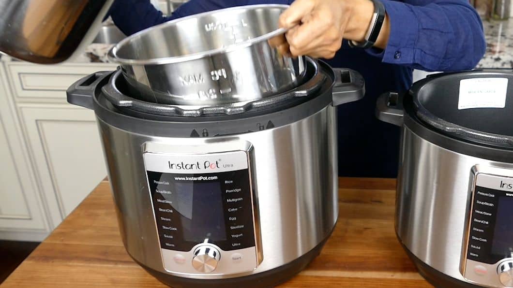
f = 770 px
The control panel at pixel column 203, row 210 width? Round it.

About 12 centimetres across.

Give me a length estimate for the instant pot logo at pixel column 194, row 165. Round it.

close to 6 centimetres

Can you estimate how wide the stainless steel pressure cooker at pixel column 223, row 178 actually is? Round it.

Probably around 27 centimetres.

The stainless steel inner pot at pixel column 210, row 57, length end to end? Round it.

Probably 23 centimetres.

